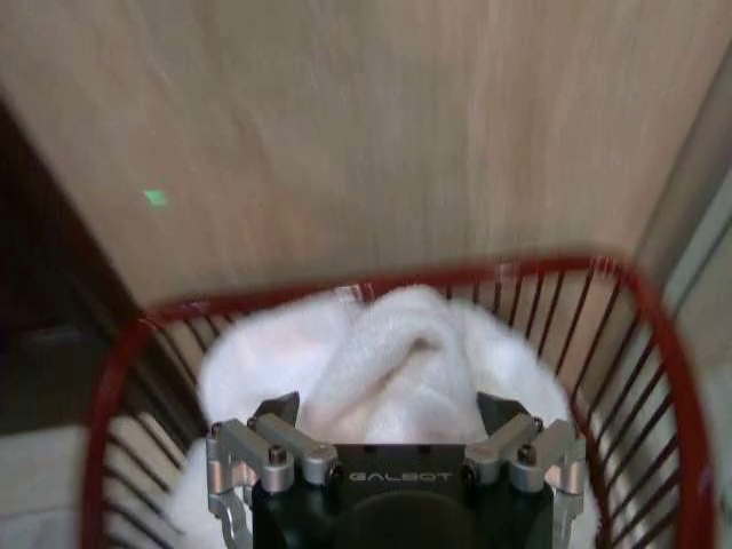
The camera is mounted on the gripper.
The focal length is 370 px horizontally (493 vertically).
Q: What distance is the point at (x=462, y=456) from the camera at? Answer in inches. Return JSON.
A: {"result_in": 5.4}
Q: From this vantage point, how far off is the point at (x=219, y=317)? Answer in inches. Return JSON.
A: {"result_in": 12.8}
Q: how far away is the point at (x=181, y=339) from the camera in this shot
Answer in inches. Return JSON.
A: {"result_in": 13.3}
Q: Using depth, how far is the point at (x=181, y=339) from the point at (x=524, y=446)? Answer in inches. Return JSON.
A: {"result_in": 12.1}
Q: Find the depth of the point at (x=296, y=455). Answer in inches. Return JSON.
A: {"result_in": 5.2}
